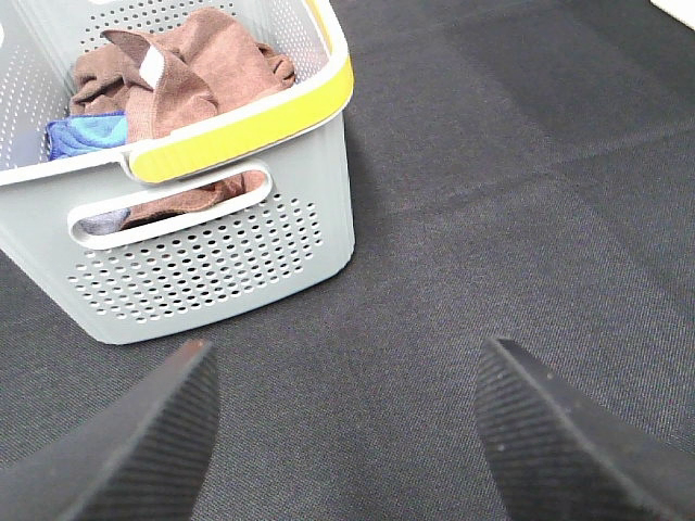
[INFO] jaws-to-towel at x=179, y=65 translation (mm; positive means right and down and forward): [-143, -44, +408]
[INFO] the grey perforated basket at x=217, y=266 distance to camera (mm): 381
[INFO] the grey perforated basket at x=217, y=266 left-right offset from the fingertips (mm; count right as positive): -87
